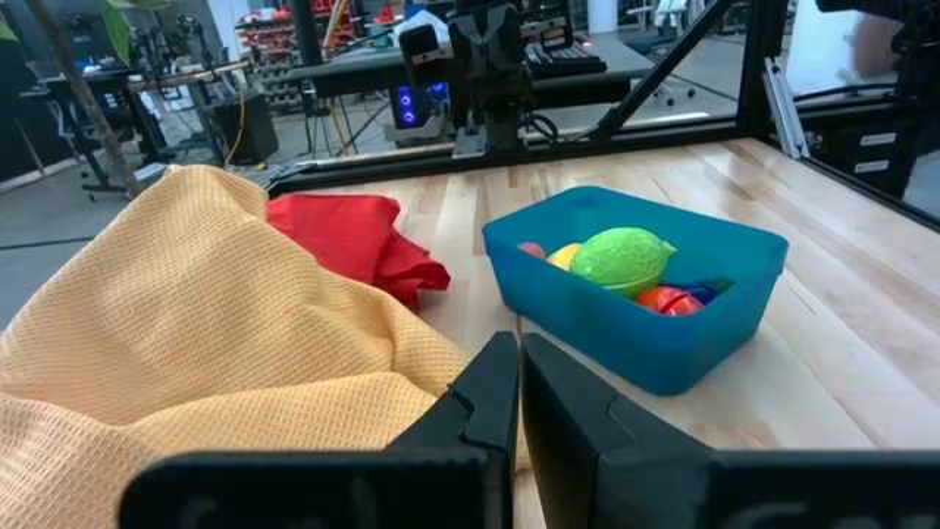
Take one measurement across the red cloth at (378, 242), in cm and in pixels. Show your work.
Physical size: about 15.3 cm
Edge pixels: (283, 197), (449, 277)
Size in the image = sqrt((449 - 283)^2 + (277 - 197)^2) = 184 px
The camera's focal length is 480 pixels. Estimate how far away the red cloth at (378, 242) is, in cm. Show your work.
Distance = focal length * physical size / size in the image = 480 * 15.3 / 184 = 39.9 cm
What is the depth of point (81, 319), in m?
0.236
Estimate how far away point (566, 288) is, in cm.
32.5
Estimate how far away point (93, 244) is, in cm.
25.8
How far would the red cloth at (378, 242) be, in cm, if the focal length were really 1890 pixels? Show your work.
Distance = focal length * physical size / size in the image = 1890 * 15.3 / 184 = 157.2 cm
